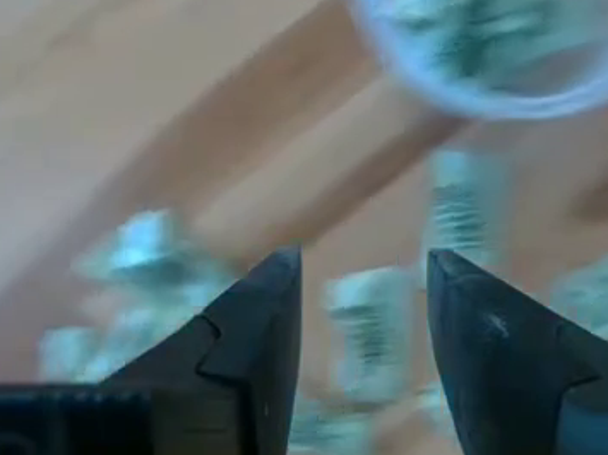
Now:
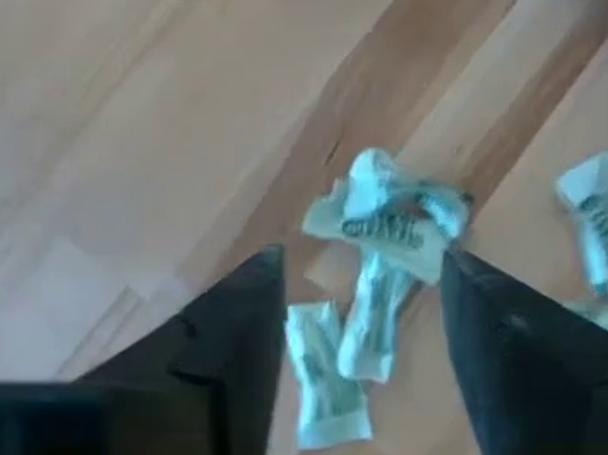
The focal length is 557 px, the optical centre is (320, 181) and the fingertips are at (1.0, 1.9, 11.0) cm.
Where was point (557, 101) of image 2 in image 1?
[356, 207]
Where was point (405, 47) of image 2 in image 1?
[222, 126]
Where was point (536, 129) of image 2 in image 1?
[326, 229]
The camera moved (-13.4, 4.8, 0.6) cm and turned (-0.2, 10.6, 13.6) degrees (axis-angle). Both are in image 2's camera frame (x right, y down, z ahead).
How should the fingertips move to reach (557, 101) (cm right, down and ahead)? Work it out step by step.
In image 1: (356, 207)
Lens distortion: small
With the camera's turn undone = (356, 207) rotated by (0.2, -10.6, -13.6) degrees = (258, 208)
Shift in x = 258 - 557 = -299 px
Pixels from centre = 258 - 320 = -62 px
Depth = (focal length * move right - pixels from centre * move ahead) / shift = (557 * (-13.4) - (-62) * 0.6) / (-299) = (-7463.8 - (-37.2)) / (-299) = -7426.6 / (-299) = 24.8 cm
Right of the camera = (x - centre x) * depth / focal length = (557 - 320) * 24.8 / 557 = 10.6 cm
Down from the camera = (y - centre y) * depth / focal length = (101 - 181) * 24.8 / 557 = -3.6 cm
Offset = (right, down, depth) - fingertips = (10.6, -3.6, 24.8) - (1.0, 1.9, 11.0) = (9.6, -5.5, 13.8) cm
Between the fingers? no
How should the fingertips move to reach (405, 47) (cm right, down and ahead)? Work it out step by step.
In image 1: (222, 126)
Lens distortion: small
With the camera's turn undone = (222, 126) rotated by (0.2, -10.6, -13.6) degrees = (101, 160)
Shift in x = 101 - 405 = -304 px
Pixels from centre = 101 - 320 = -219 px
Depth = (focal length * move right - pixels from centre * move ahead) / shift = (557 * (-13.4) - (-219) * 0.6) / (-304) = (-7463.8 - (-131.4)) / (-304) = -7332.4 / (-304) = 24.1 cm
Right of the camera = (x - centre x) * depth / focal length = (405 - 320) * 24.1 / 557 = 3.7 cm
Down from the camera = (y - centre y) * depth / focal length = (47 - 181) * 24.1 / 557 = -5.8 cm
Offset = (right, down, depth) - fingertips = (3.7, -5.8, 24.1) - (1.0, 1.9, 11.0) = (2.7, -7.7, 13.1) cm
Between the fingers? no
